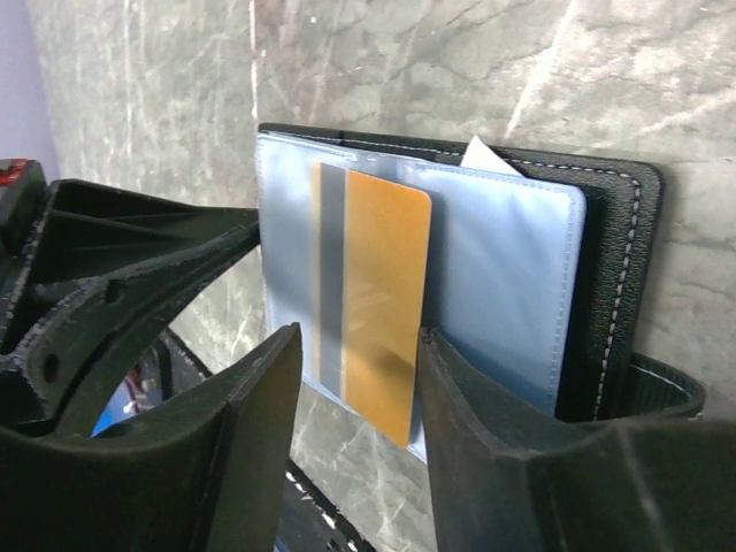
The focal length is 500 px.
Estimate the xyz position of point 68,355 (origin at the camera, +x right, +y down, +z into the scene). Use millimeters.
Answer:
(-83, 22, 140)

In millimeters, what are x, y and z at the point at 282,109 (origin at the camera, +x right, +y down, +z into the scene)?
(-34, -65, 196)

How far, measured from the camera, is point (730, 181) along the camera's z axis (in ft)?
0.289

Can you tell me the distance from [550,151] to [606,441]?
0.300 ft

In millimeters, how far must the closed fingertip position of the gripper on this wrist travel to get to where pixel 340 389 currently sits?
42

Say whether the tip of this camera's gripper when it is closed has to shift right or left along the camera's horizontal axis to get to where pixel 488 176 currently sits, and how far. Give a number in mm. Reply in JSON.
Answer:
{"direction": "right", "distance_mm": 32}

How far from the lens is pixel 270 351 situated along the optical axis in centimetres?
11.9

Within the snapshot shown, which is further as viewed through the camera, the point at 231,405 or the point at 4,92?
the point at 4,92

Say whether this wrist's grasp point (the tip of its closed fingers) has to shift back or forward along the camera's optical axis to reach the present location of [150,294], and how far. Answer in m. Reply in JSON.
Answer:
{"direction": "forward", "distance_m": 0.023}

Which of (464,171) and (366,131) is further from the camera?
(366,131)

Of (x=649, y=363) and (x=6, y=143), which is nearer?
(x=649, y=363)

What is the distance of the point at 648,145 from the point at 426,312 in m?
0.070

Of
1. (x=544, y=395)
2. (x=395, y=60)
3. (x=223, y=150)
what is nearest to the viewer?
(x=544, y=395)

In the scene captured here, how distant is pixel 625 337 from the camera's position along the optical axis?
105mm

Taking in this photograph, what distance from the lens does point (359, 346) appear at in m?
0.168

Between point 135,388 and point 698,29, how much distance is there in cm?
49.5

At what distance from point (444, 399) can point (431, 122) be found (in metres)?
0.080

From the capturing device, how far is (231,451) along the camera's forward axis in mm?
81

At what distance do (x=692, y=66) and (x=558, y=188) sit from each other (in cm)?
3.2

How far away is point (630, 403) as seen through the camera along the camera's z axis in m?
0.109

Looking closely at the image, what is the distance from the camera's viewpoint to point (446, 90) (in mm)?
133

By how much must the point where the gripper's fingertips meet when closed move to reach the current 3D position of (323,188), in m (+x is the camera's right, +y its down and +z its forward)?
(-0.011, -0.047, 0.015)

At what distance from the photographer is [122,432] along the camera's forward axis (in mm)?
73

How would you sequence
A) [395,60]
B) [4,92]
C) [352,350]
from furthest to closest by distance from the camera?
1. [4,92]
2. [352,350]
3. [395,60]

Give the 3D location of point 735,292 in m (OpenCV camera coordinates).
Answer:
(0.069, 0.003, 0.091)

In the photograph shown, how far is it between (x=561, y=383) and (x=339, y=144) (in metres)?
0.103

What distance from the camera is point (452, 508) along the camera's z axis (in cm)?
8.5
